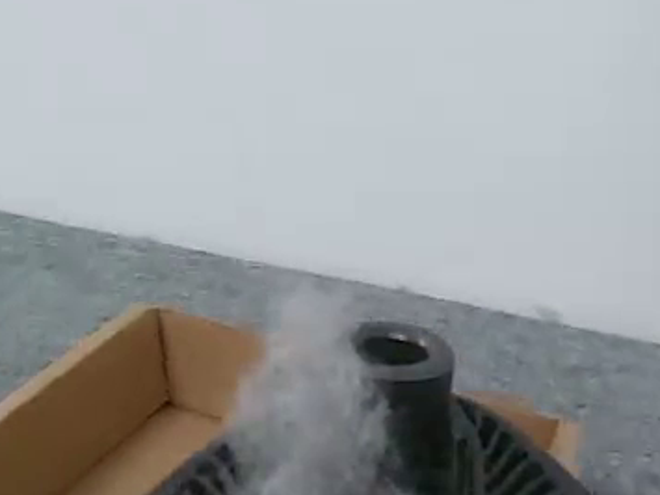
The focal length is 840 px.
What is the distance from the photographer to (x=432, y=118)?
35.1 centimetres

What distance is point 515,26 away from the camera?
1.063 ft

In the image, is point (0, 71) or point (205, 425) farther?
point (0, 71)

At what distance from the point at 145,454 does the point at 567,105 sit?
0.20m

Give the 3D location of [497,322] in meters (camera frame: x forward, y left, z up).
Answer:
(0.370, -0.075, -0.034)

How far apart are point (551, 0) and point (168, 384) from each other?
0.660 feet

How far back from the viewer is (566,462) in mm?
232

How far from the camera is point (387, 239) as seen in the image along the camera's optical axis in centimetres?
38.3

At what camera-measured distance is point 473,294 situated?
0.38 meters

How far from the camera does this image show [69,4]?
378mm

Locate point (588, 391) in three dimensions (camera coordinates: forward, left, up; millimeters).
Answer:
(327, -103, -58)

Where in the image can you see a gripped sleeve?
(406, 399)

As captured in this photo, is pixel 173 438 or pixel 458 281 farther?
pixel 458 281

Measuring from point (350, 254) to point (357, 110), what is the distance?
70 millimetres

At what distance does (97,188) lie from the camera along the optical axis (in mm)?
418

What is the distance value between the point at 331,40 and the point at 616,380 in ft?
0.60

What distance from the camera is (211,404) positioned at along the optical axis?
29.9 centimetres

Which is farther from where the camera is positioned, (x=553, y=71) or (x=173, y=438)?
(x=553, y=71)
